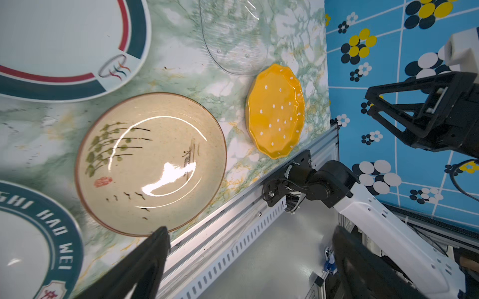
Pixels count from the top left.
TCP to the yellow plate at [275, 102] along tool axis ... 12.5 in
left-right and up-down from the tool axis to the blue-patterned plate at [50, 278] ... Left by 8.3 in, down by 4.6 in
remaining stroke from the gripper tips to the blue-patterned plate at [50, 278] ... 1.5 in
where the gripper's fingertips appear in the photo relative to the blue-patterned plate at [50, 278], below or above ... Above
